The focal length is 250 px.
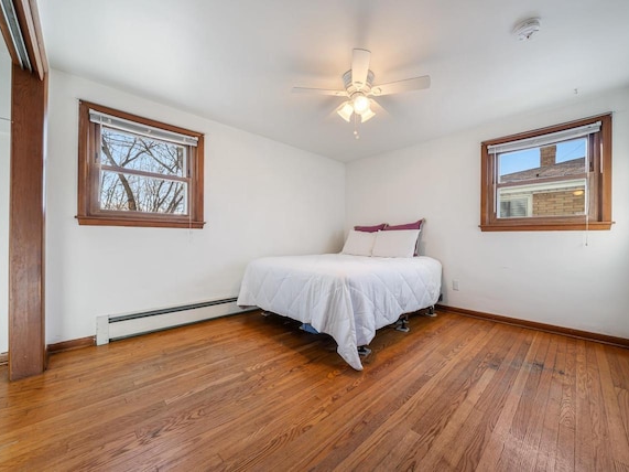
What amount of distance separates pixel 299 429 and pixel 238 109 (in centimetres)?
277

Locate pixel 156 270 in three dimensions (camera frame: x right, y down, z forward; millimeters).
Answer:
(-1566, 346, 2535)

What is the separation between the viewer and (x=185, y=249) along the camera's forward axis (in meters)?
2.72

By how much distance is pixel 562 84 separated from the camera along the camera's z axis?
2117 millimetres

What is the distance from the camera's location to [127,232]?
2382mm

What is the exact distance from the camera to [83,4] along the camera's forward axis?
1.47m

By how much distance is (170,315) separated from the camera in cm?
254

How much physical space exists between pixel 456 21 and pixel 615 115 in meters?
1.94

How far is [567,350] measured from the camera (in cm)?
208

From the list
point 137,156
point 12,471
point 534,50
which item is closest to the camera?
point 12,471

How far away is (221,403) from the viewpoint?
4.68 feet

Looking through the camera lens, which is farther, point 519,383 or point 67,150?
point 67,150

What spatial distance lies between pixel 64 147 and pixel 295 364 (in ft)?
8.38

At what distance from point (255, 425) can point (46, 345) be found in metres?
1.93

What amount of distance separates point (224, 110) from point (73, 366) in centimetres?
253

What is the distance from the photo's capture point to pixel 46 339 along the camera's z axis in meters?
2.01

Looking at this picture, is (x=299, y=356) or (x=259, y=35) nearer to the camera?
(x=259, y=35)

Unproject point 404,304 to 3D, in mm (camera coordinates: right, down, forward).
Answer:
(867, 660, 2402)

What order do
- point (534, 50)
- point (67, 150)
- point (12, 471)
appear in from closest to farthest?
point (12, 471), point (534, 50), point (67, 150)

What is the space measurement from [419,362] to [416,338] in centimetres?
50

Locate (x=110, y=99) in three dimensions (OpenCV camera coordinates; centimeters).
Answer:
(-183, -123, 230)

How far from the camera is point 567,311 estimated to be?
240 cm

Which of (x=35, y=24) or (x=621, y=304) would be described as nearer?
(x=35, y=24)
